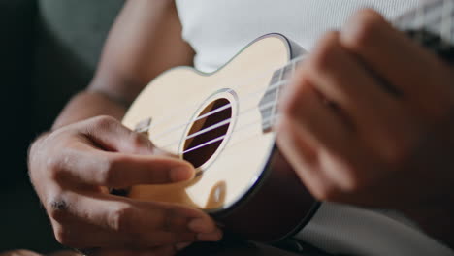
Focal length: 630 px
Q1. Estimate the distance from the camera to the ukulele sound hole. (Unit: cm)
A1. 57.4

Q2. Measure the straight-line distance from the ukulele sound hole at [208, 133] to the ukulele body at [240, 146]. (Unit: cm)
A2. 8.1

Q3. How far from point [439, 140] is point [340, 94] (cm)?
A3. 6.6

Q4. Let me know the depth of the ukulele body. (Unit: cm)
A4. 49.8

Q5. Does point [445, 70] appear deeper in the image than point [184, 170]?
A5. nope

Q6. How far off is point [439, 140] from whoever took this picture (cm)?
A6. 38.0

